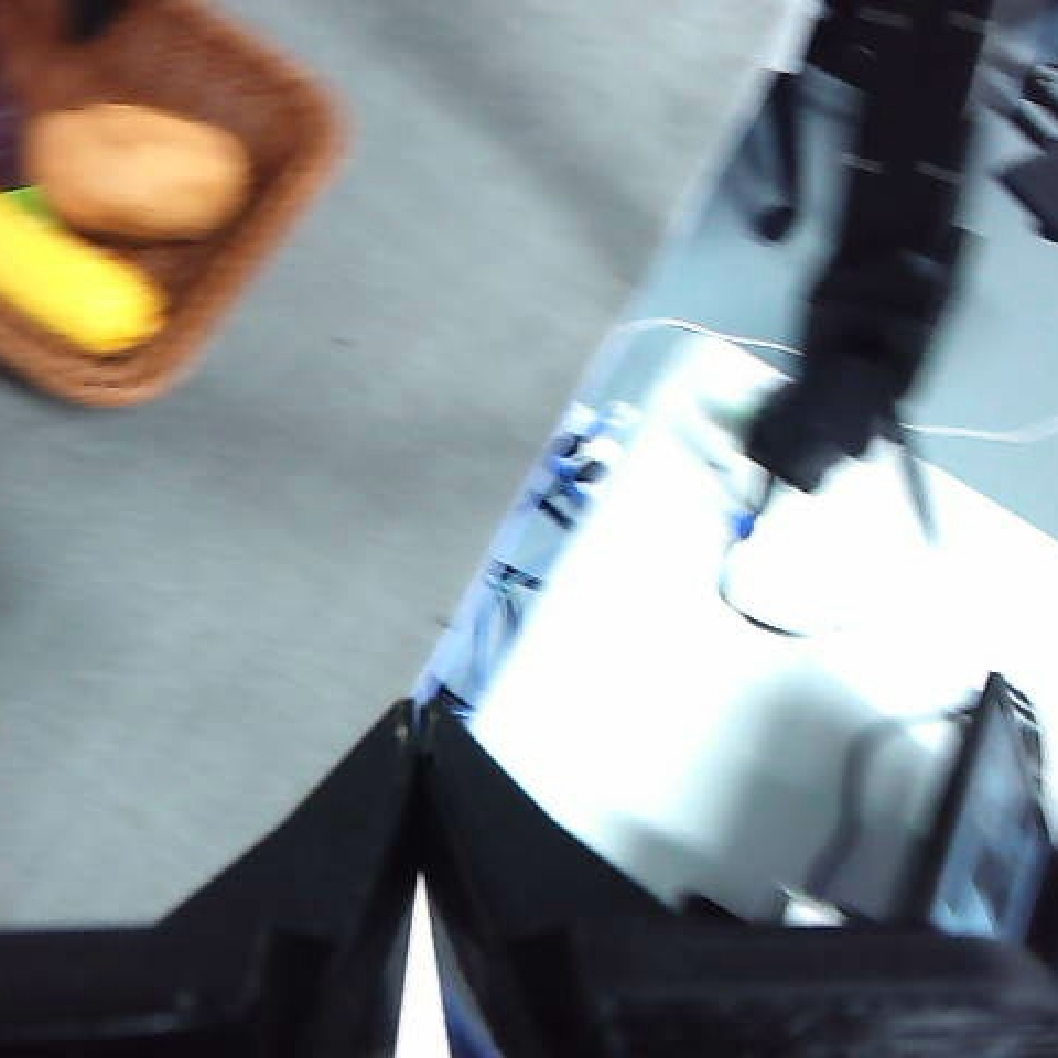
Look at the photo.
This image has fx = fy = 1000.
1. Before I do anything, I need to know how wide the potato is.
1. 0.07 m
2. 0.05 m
1.
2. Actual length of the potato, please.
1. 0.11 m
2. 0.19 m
1.
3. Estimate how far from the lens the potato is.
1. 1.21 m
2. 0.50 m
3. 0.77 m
2.
